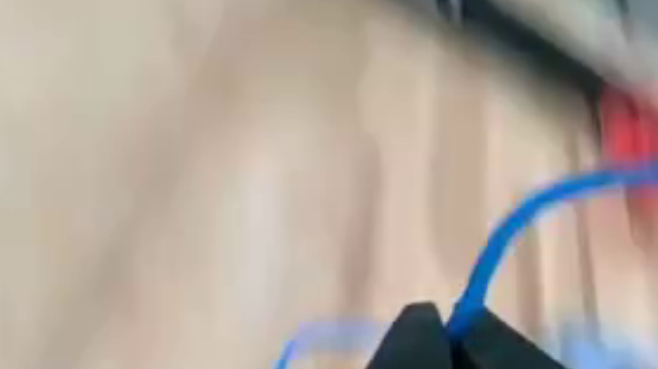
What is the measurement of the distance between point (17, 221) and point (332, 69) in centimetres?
24.4

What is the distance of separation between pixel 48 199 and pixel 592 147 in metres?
0.455

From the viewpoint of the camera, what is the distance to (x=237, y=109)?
43.1cm

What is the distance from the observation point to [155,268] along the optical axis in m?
0.337

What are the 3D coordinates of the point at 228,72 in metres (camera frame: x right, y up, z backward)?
(-0.057, 0.065, -0.446)

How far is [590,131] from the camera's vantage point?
644 millimetres

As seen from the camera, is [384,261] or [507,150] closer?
[384,261]

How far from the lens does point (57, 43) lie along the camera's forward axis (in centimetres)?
39.3

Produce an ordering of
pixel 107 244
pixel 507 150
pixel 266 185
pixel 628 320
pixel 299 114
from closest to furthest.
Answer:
pixel 107 244, pixel 266 185, pixel 299 114, pixel 628 320, pixel 507 150

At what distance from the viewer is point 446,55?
0.594m

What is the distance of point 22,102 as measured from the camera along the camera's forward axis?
0.357 meters

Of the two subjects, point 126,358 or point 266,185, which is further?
point 266,185

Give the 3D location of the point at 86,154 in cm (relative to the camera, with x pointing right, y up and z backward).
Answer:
(-11.1, 1.3, -35.7)

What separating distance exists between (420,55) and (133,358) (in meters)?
0.347

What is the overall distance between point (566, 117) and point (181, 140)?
1.221 feet

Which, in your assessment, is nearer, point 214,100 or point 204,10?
point 214,100

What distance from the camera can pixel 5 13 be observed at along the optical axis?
38.6 centimetres

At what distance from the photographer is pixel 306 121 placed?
456mm

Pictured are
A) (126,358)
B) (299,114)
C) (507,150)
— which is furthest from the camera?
(507,150)

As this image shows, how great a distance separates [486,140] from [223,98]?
0.212m

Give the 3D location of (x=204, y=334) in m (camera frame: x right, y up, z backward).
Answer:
(-0.053, -0.065, -0.328)

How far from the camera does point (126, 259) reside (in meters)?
0.333

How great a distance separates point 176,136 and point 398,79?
0.648 ft
